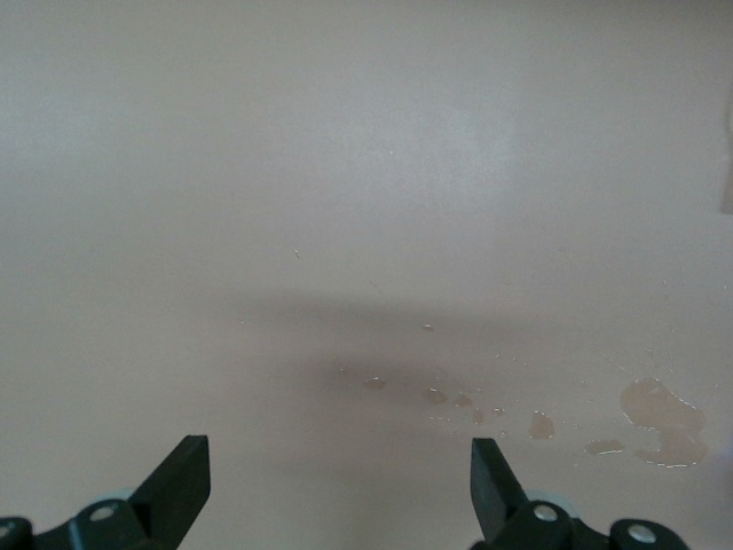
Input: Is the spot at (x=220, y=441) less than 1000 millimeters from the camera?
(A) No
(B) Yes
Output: B
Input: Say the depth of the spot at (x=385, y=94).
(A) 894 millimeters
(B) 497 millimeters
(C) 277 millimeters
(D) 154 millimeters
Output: B
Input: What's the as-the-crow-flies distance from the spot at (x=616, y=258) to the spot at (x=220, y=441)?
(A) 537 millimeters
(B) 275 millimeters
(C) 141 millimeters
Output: A
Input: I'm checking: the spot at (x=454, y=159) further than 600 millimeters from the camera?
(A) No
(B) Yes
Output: A
